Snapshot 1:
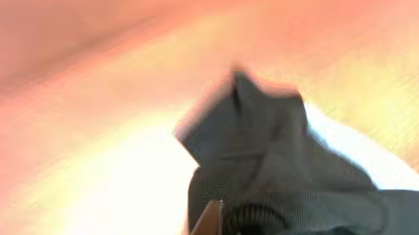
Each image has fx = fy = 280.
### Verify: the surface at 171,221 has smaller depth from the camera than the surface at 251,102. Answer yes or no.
Yes.

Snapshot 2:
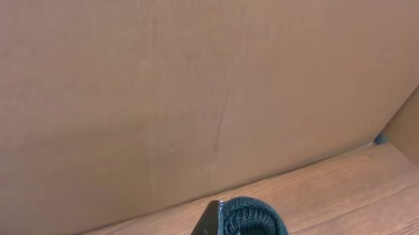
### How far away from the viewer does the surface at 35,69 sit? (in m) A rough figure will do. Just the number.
0.35

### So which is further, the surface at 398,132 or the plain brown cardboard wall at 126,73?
surface at 398,132

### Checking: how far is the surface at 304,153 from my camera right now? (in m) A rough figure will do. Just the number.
0.79

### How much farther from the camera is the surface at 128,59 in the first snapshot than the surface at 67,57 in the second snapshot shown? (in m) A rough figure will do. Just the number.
0.07

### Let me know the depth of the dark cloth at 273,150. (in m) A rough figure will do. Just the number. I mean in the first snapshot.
0.37

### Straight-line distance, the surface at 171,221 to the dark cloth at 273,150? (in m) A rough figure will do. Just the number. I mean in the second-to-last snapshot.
0.16

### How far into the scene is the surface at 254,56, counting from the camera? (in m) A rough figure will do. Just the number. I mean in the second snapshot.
0.46

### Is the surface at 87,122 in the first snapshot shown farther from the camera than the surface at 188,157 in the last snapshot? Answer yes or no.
No.

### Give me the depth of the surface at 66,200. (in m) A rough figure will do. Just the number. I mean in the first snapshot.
0.34

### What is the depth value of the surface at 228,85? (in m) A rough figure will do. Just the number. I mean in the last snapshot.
0.48

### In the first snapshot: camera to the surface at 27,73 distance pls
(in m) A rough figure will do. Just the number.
0.38

